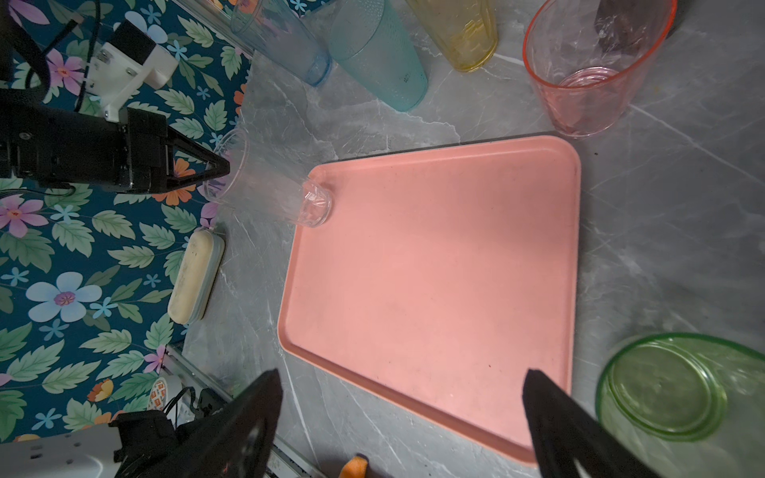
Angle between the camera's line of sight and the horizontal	53°
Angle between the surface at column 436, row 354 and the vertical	90°
